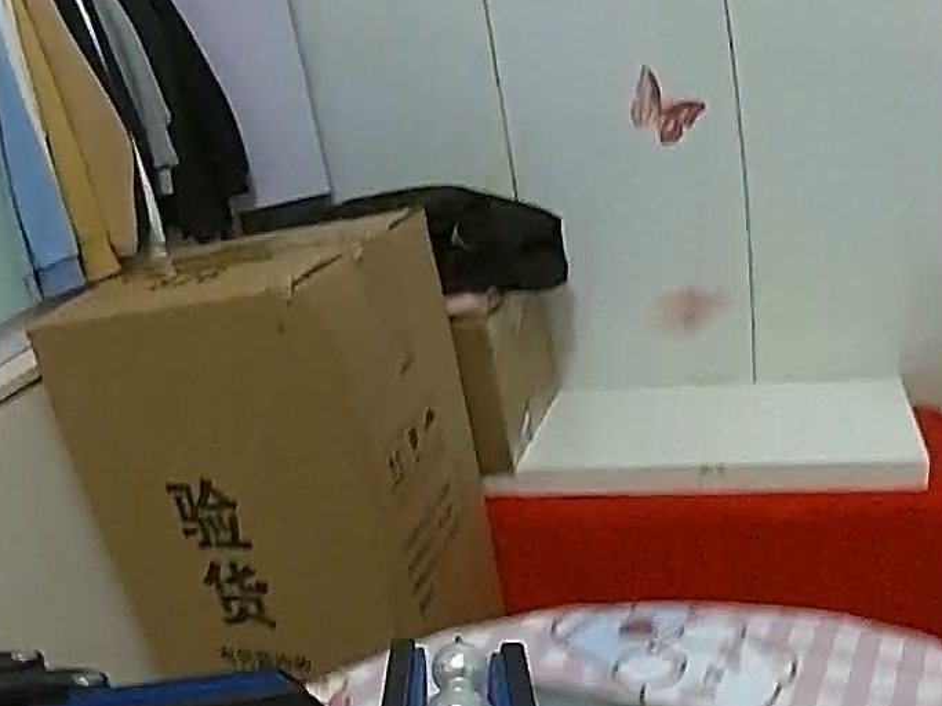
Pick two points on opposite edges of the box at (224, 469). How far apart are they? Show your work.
True size ≈ 51.8 cm
Endpoints: (90, 501), (464, 414)
Size in pixels = sqrt((464 - 90)^2 + (501 - 414)^2) = 384 px
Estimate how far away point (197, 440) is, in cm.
95.8
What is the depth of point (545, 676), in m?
0.42
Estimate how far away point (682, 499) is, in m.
1.21
